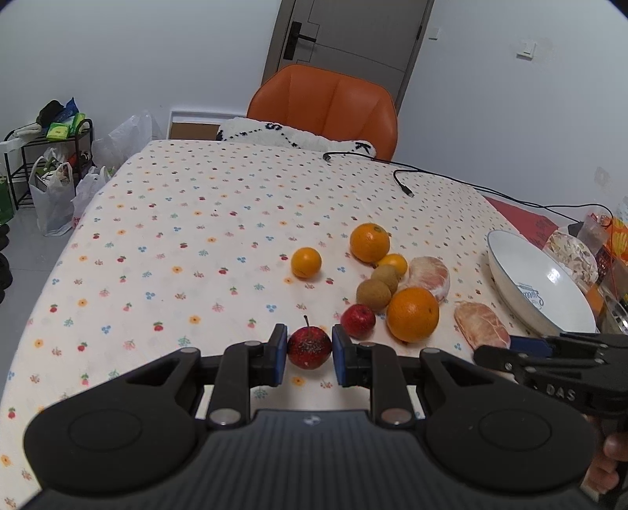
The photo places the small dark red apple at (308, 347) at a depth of 14.1 cm.
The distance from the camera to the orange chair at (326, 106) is 87.0 cm.
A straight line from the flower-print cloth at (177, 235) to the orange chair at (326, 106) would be 81.4 cm long.
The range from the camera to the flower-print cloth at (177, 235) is 24.4 cm.
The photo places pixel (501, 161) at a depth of 99.2 cm.
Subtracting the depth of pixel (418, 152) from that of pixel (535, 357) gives -137.5 cm.
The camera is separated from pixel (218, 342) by 17.4 cm.
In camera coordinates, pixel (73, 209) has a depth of 115.5 cm.
